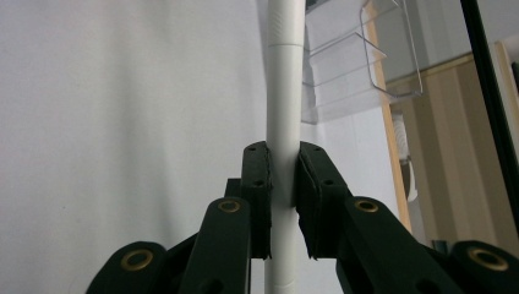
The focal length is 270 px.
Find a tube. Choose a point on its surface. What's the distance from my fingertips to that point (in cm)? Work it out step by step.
Where the fingertips would meet: pixel (280, 167), depth ≈ 11.2 cm
Tube: pixel (279, 34), depth ≈ 8.9 cm
Forward = object depth - fingertip depth = 8.9 - 11.2 = -2.3 cm
Right of the fingertips ≈ -0.2 cm
Down from the fingertips ≈ -4.6 cm
Distance = √(forward² + right² + down²) = √((-2.3)² + (-0.2)² + (-4.6)²) = 5.1 cm
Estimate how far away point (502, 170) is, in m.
0.829
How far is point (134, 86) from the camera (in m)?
0.158
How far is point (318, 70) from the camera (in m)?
0.215
